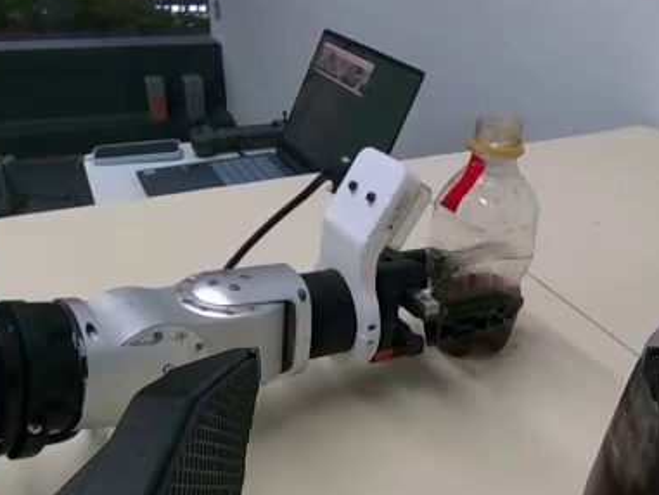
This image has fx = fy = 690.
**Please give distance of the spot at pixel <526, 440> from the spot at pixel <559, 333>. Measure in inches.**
I get 4.5 in.

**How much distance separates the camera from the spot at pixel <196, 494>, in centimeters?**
About 7.4 cm from the camera.

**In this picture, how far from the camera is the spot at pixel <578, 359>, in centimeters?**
It's roughly 43.0 cm from the lens.

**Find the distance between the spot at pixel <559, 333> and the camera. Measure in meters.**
0.456 m.

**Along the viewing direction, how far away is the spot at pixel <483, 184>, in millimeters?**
Roughly 390 mm.

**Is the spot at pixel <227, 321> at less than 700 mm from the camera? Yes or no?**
yes

